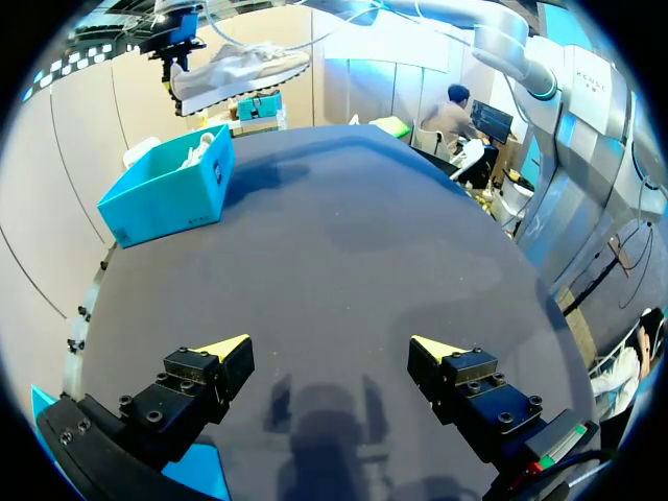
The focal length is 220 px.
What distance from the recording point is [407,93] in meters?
1.705

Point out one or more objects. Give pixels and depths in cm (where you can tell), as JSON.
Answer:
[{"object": "shoebox", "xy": [167, 193], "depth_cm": 33.1}, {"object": "lifted shoe", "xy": [241, 72]}]

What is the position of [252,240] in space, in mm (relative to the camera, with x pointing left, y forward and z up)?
(145, 385, 28)

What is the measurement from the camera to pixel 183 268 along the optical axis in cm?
33.6

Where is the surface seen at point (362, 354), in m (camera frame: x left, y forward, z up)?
(-0.038, 0.251, -0.121)

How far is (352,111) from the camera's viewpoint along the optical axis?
1.843 meters

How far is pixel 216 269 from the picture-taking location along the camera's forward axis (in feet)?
1.105

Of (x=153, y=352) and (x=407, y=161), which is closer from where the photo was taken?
(x=153, y=352)

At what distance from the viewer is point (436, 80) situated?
1.580 m

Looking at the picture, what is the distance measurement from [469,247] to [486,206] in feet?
6.969

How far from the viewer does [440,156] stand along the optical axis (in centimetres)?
165.9

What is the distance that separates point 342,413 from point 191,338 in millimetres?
225

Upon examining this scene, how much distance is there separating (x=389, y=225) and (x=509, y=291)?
0.272m

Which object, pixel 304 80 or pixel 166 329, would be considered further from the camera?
pixel 304 80

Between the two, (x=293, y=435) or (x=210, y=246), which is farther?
(x=210, y=246)

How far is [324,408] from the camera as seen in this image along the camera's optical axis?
0.673 feet

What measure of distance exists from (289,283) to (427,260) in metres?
0.232

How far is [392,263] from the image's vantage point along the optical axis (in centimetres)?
35.1
